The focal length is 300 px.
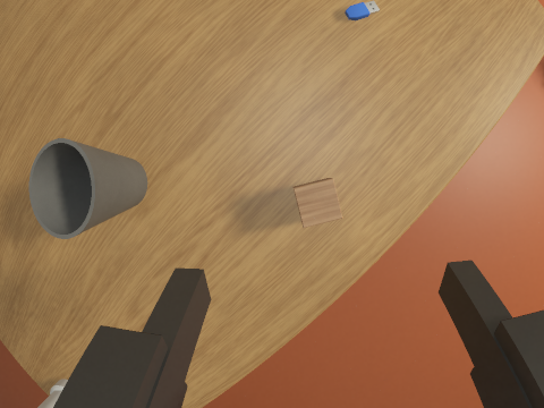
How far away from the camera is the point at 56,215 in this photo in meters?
0.186

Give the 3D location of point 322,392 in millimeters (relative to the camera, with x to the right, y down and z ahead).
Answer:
(191, 755, 1019)

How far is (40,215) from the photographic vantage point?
0.172 m

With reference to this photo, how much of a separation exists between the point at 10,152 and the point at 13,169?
2.2 cm

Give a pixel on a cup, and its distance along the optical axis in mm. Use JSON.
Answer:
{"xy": [71, 186], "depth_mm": 213}

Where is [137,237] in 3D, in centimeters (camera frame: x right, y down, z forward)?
(-12.9, 3.2, 26.7)

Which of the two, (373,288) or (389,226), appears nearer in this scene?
(389,226)

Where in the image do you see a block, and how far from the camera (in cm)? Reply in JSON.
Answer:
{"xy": [317, 202], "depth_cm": 22.2}

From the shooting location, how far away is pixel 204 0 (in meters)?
0.240

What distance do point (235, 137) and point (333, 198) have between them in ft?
0.327

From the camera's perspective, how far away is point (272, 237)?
259 millimetres

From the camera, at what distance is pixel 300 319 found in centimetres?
26.6

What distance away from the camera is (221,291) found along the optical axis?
0.877ft

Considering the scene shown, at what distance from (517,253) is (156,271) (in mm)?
1285

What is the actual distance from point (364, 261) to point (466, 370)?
125.6 centimetres

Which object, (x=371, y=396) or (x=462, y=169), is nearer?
(x=462, y=169)

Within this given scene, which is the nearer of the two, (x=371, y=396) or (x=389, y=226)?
(x=389, y=226)

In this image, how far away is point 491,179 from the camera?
2.934 ft

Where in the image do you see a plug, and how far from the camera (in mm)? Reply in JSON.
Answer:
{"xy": [362, 10], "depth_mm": 224}

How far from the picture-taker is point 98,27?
24.8cm
